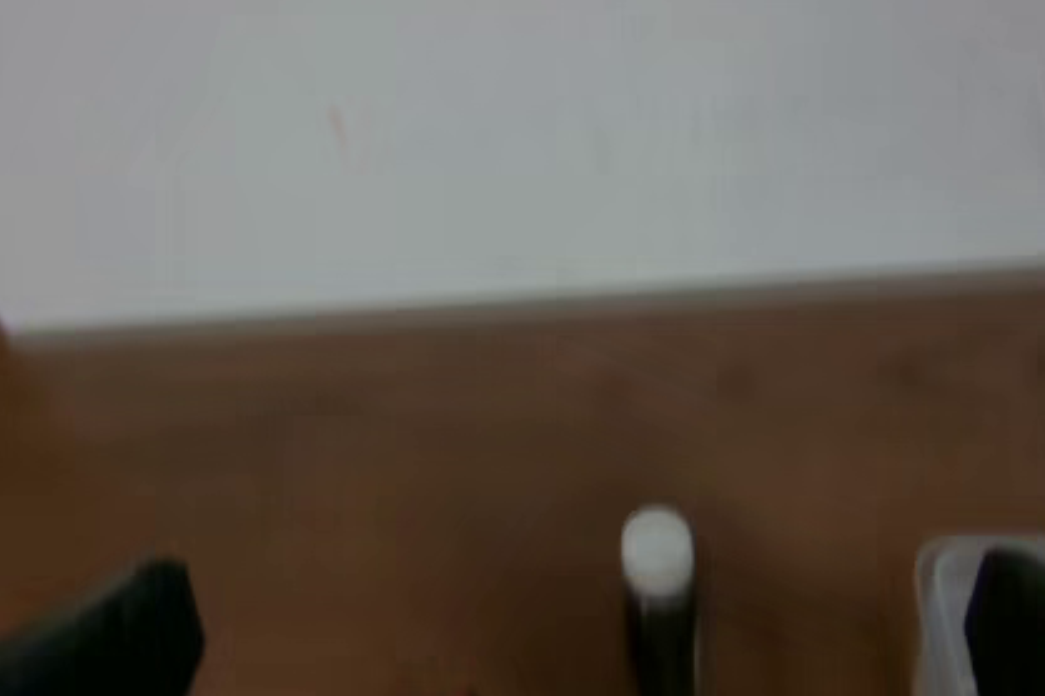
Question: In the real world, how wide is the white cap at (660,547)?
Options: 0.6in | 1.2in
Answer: 1.2in

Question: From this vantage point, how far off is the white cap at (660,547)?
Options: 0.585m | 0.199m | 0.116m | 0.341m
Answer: 0.341m

